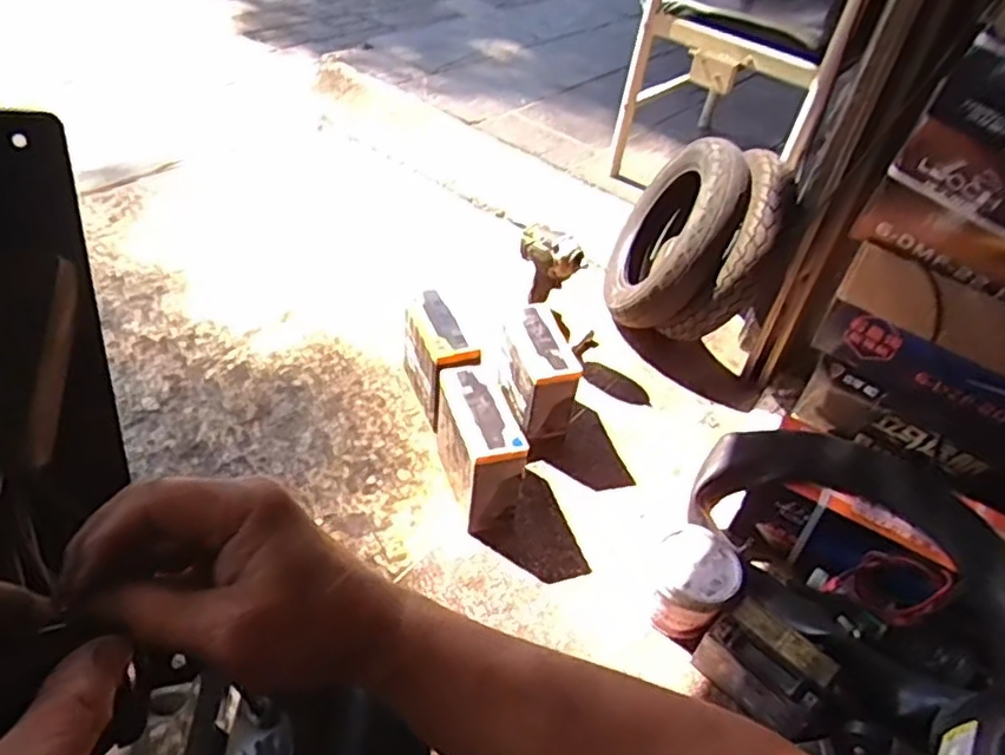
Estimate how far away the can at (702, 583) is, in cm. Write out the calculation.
Edge pixels: (688, 523), (688, 642)
Real span ≈ 16.1 cm
Span in the image = 642 - 523 = 119 px
Focal length ≈ 730 px
Distance = focal length · real span / span in the image = 730 · 16.1 / 119 = 98.8 cm
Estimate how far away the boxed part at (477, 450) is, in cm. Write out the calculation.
Edge pixels: (449, 368), (508, 519)
Real span ≈ 24.1 cm
Span in the image = √((508 - 449)² + (519 - 368)²) = 162 px
Distance = focal length · real span / span in the image = 730 · 24.1 / 162 = 108.6 cm
